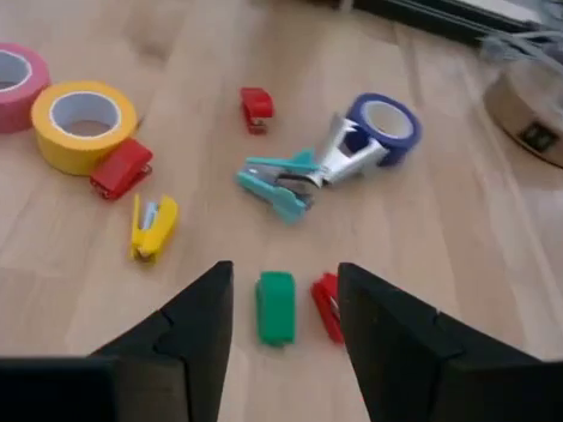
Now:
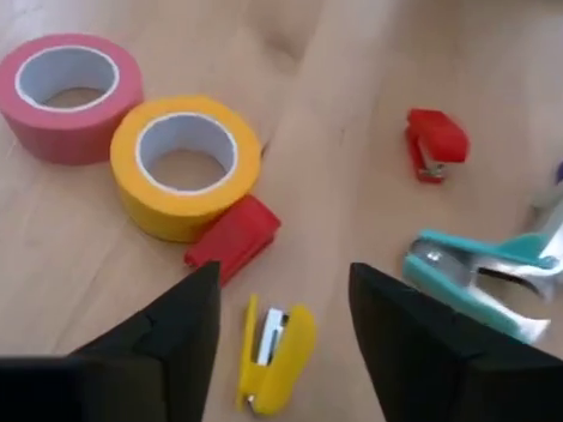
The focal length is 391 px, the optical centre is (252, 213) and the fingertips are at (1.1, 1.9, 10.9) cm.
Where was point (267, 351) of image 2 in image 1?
[148, 223]
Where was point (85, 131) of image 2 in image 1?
[10, 104]
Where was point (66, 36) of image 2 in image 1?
out of view
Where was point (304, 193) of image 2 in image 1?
[171, 143]
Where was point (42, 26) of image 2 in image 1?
out of view
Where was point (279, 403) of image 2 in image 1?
[156, 246]
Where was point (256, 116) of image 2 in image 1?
[135, 96]
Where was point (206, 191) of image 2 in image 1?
[100, 136]
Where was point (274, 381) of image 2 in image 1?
[152, 236]
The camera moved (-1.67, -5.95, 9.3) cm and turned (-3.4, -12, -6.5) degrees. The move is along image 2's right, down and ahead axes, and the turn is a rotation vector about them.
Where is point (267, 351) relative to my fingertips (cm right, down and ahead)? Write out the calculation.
Match in image 1: (148, 223)
Lens distortion: small
With the camera's turn undone = (148, 223) rotated by (3.4, 12, 6.5) degrees = (233, 193)
Parallax in y = 193 − 351 = -158 px
Pixels from centre = 193 − 213 = -20 px
Depth = (focal length × move down − pixels from centre × move ahead) / parallax = (391 × (-5.95) − (-20) × 9.3) / (-158) = (-2326.45 − (-186)) / (-158) = -2140.45 / (-158) = 13.5 cm
Right of the camera = (x − centre x) × depth / focal length = (267 − 252) × 13.5 / 391 = 0.5 cm
Down from the camera = (y − centre y) × depth / focal length = (351 − 213) × 13.5 / 391 = 4.8 cm
Offset = (right, down, depth) − fingertips = (0.5, 4.8, 13.5) − (1.1, 1.9, 10.9) = (-0.6, 2.9, 2.6) cm
Is that point where the fingertips would close? no
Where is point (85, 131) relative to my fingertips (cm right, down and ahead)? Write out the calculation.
Match in image 1: (10, 104)
Lens distortion: small
With the camera's turn undone = (10, 104) rotated by (3.4, 12, 6.5) degrees = (122, 70)
Parallax in y = 70 − 131 = -61 px
Pixels from centre = 70 − 213 = -143 px
Depth = (focal length × move down − pixels from centre × move ahead) / parallax = (391 × (-5.95) − (-143) × 9.3) / (-61) = (-2326.45 − (-1329.9)) / (-61) = -996.55 / (-61) = 16.3 cm
Right of the camera = (x − centre x) × depth / focal length = (85 − 252) × 16.3 / 391 = -7.0 cm
Down from the camera = (y − centre y) × depth / focal length = (131 − 213) × 16.3 / 391 = -3.4 cm
Offset = (right, down, depth) − fingertips = (-7.0, -3.4, 16.3) − (1.1, 1.9, 10.9) = (-8.1, -5.3, 5.4) cm
Is that point where the fingertips would close? no
